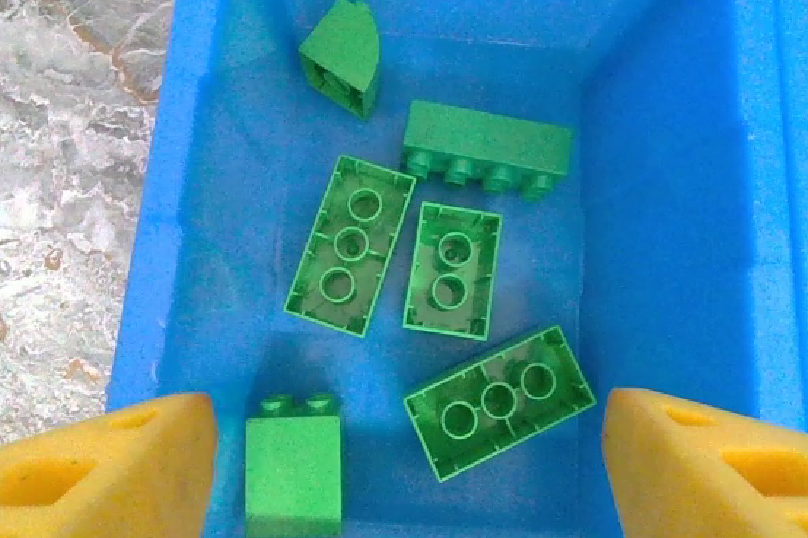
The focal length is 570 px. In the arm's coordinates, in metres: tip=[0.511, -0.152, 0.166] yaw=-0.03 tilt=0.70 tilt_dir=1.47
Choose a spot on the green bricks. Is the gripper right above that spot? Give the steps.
Green bricks: pixel (350, 244)
Going straight down, the gripper lands at: (388, 385)
Gap right in the image ≈ -0.016 m
Gap up in the image ≈ 0.053 m
Image right, in the arm's axes = (cos(yaw), sin(yaw)) = (cos(-0.03), sin(-0.03)) = (1.000, -0.030)
Image up, in the arm's axes = (-sin(yaw), cos(yaw)) = (0.030, 1.000)
Move = gap right * image right + gap up * image up = -0.016 * (1.000, -0.030) + 0.053 * (0.030, 1.000) = (-0.014, 0.053) m
Goal = tip + move = (0.511, -0.152) + (-0.014, 0.053) = (0.497, -0.099) m
Distance to move = sqrt((-0.014)^2 + 0.053^2) = 0.055 m
Lined up (within 0.02 m)? 0.055 >= 0.02, so no
